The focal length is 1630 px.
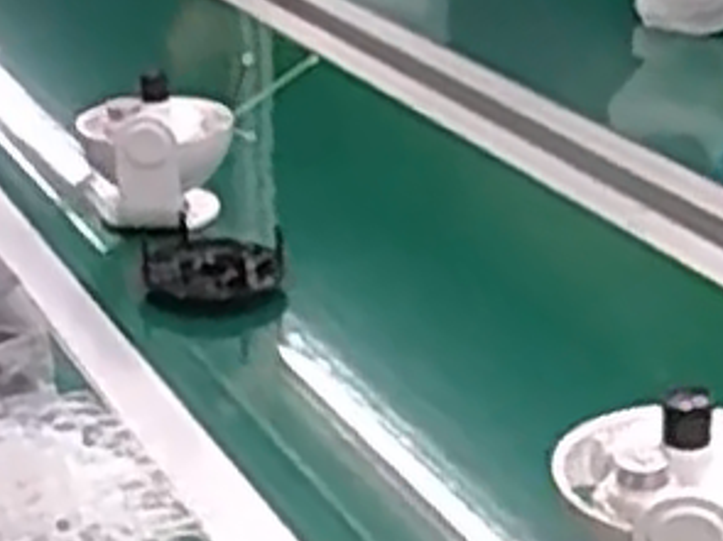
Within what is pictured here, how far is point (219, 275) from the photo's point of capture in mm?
1156

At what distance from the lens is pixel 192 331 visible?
3.770 feet

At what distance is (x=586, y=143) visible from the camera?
4.964ft

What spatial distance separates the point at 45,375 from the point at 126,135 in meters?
0.302

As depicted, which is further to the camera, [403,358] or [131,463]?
[403,358]

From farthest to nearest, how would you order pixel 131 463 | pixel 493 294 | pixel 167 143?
pixel 493 294 > pixel 167 143 > pixel 131 463

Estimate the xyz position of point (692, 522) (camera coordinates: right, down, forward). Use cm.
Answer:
(14.5, 11.1, 72.8)

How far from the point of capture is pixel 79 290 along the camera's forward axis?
1283 millimetres

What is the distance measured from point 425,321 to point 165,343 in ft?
1.411

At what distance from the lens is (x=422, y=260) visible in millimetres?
1560

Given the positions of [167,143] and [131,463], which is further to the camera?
[167,143]

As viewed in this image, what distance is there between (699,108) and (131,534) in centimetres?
112.1

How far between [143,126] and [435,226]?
41.2 centimetres

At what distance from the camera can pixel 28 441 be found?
92.9cm

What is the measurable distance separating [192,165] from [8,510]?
469 mm

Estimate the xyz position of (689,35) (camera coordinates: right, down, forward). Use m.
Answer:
(0.350, -0.251, 1.805)

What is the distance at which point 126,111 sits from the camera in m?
1.271

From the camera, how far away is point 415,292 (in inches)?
61.23

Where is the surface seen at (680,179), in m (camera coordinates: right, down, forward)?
(0.258, -0.073, 1.362)

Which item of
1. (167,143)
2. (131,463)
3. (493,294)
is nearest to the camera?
(131,463)

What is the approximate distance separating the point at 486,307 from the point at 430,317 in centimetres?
7.1

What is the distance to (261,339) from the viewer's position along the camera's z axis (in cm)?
113.3

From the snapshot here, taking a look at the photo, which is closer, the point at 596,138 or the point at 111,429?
the point at 111,429
